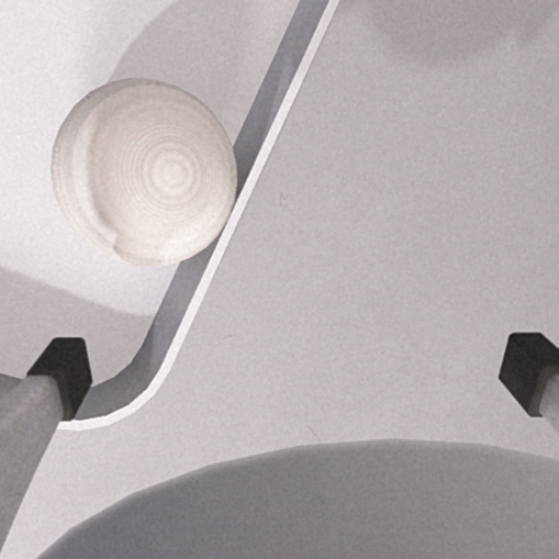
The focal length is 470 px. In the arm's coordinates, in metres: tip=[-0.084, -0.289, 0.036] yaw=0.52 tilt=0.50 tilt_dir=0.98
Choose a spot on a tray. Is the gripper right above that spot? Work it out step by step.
Tray: pixel (12, 203)
Going straight down, the gripper lands at: (185, 293)
Gap right in the picture ≈ -0.060 m
Gap up in the picture ≈ 0.038 m
Picture right, in the arm's axes = (cos(yaw), sin(yaw)) = (cos(0.52), sin(0.52)) = (0.868, 0.497)
Picture up, in the arm's axes = (-sin(yaw), cos(yaw)) = (-0.497, 0.868)
Move = gap right × picture right + gap up × picture up = -0.060 × (0.868, 0.497) + 0.038 × (-0.497, 0.868) = (-0.071, 0.003) m
New position = tip + move = (-0.084, -0.289) + (-0.071, 0.003) = (-0.155, -0.286) m
Length of the move = √((-0.071)² + 0.003²) = 0.071 m
Lined up (within 0.02 m)? 0.071 ≥ 0.02, so no
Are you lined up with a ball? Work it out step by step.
Ball: pixel (144, 171)
Going straight down, the gripper lands at: (185, 293)
Gap right in the picture ≈ -0.029 m
Gap up in the picture ≈ 0.046 m
Picture right, in the arm's axes = (cos(yaw), sin(yaw)) = (cos(0.52), sin(0.52)) = (0.868, 0.497)
Picture up, in the arm's axes = (-sin(yaw), cos(yaw)) = (-0.497, 0.868)
Move = gap right × picture right + gap up × picture up = -0.029 × (0.868, 0.497) + 0.046 × (-0.497, 0.868) = (-0.048, 0.026) m
New position = tip + move = (-0.084, -0.289) + (-0.048, 0.026) = (-0.132, -0.263) m
Length of the move = √((-0.048)² + 0.026²) = 0.055 m
Lined up (within 0.02 m)? 0.055 ≥ 0.02, so no
